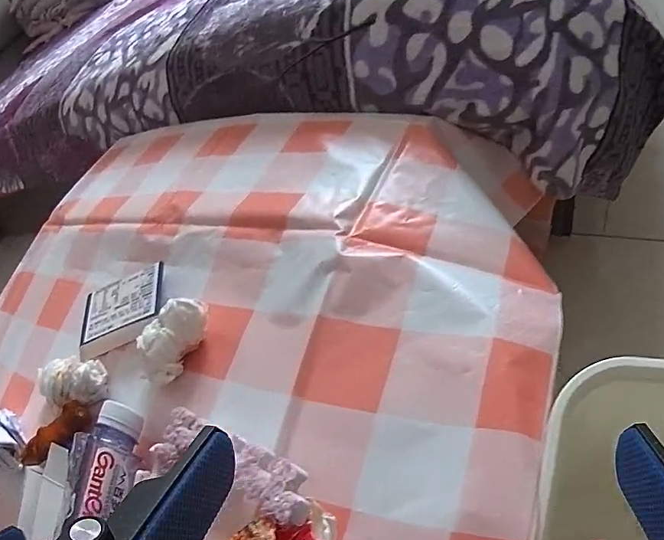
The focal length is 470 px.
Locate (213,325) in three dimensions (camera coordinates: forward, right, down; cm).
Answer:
(34.5, -9.0, 4.0)

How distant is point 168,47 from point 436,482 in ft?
2.018

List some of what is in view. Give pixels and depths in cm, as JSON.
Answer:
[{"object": "purple patterned blanket", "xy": [350, 16], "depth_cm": 45.2}]

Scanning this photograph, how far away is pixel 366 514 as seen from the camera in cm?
22.7

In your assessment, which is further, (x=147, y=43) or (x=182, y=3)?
(x=182, y=3)

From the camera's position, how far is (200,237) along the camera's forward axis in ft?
1.315

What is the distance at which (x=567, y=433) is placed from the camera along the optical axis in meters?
0.221

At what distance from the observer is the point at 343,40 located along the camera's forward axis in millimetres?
461

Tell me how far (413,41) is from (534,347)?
330 millimetres

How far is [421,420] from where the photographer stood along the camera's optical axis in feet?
0.811

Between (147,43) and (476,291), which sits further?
(147,43)

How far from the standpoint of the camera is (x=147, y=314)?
0.354 meters

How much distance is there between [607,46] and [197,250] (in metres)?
0.420

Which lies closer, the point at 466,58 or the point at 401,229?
the point at 401,229

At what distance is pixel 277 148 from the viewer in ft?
1.487

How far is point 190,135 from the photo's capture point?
21.33 inches

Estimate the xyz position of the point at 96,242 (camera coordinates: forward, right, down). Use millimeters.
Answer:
(465, -257, -33)

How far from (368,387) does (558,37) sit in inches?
13.74
